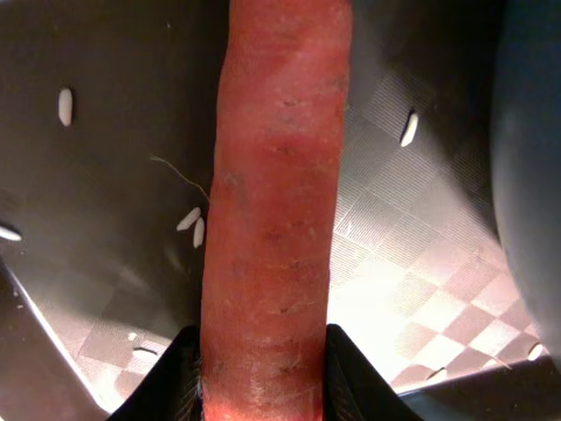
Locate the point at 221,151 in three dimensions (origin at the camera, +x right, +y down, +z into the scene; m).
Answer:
(-0.011, -0.011, 0.070)

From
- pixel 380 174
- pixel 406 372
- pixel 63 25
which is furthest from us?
pixel 406 372

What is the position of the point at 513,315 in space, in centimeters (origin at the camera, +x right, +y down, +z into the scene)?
(6.9, 3.1, 11.4)

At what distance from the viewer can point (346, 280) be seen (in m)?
0.098

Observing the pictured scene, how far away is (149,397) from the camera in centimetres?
5.9

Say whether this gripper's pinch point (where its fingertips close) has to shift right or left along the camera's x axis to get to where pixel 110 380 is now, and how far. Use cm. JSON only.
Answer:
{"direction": "left", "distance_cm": 4.1}

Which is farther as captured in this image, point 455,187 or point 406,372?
point 406,372

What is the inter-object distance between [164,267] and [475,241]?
78 mm

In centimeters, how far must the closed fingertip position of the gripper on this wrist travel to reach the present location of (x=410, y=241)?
4.6

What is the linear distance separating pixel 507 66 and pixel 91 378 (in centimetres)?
12.2

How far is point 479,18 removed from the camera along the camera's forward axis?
73 millimetres

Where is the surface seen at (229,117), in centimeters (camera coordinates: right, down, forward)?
(-0.9, -1.7, 6.7)

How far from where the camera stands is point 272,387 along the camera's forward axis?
74mm

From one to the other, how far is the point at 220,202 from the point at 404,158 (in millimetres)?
41

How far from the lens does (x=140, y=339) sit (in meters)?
0.096

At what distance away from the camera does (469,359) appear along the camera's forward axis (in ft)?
0.395

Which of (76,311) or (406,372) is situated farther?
(406,372)

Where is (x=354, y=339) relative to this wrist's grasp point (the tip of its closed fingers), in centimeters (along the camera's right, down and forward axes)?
(2.6, 0.3, 1.3)

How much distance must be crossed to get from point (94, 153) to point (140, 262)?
2.7cm

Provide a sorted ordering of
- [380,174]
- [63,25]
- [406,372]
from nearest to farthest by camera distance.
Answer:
[63,25] → [380,174] → [406,372]

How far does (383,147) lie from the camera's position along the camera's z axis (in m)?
0.082

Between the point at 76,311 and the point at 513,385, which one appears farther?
the point at 513,385

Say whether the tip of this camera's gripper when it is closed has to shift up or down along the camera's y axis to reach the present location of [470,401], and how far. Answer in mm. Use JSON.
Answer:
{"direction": "down", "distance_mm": 30}

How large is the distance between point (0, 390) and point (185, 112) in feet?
0.292

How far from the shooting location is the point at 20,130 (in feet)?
0.223

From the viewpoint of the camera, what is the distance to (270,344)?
7.3cm
